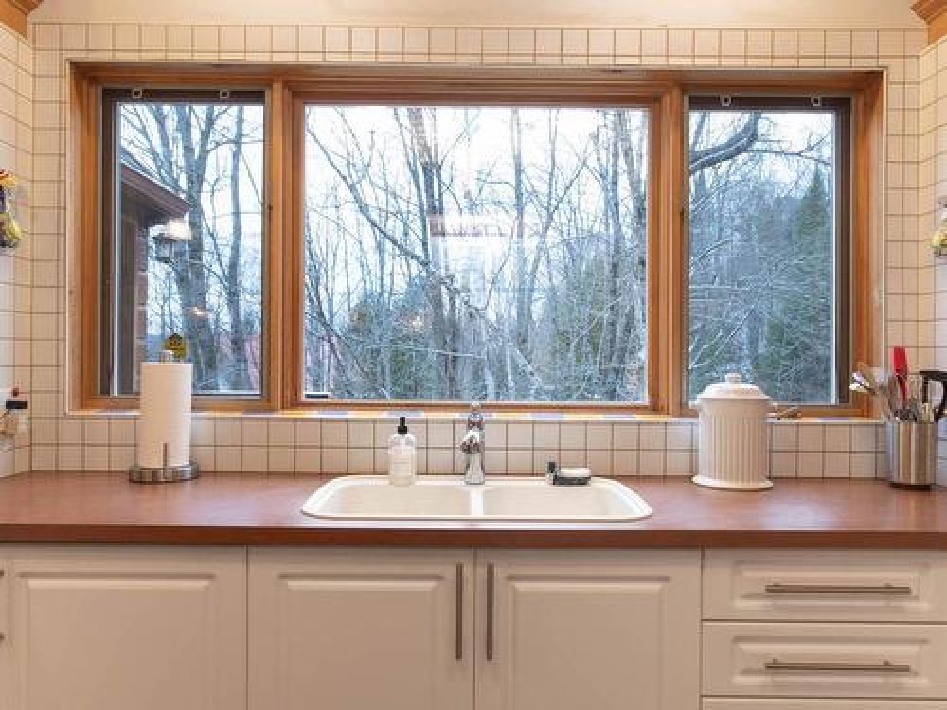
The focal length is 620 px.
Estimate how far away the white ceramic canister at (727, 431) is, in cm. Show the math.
Edge pixels: (732, 372), (732, 490)
Actual size ≈ 33.3 cm
Size in pixels = 490 - 372 = 118 px
Depth = focal length * actual size / size in pixels = 620 * 33.3 / 118 = 175.0 cm
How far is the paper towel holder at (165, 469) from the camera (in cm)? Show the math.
Edge pixels: (127, 472), (198, 466)
Actual size ≈ 20.4 cm
Size in pixels = sqrt((198 - 127)^2 + (472 - 466)^2) = 71 px
Depth = focal length * actual size / size in pixels = 620 * 20.4 / 71 = 178.1 cm
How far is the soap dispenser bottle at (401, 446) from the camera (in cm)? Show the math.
Edge pixels: (402, 415), (401, 485)
Actual size ≈ 20.2 cm
Size in pixels = sqrt((402 - 401)^2 + (485 - 415)^2) = 70 px
Depth = focal length * actual size / size in pixels = 620 * 20.2 / 70 = 178.9 cm
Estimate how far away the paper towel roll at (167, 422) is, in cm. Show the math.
Edge pixels: (164, 362), (162, 468)
Actual size ≈ 30.5 cm
Size in pixels = sqrt((164 - 162)^2 + (468 - 362)^2) = 106 px
Depth = focal length * actual size / size in pixels = 620 * 30.5 / 106 = 178.4 cm
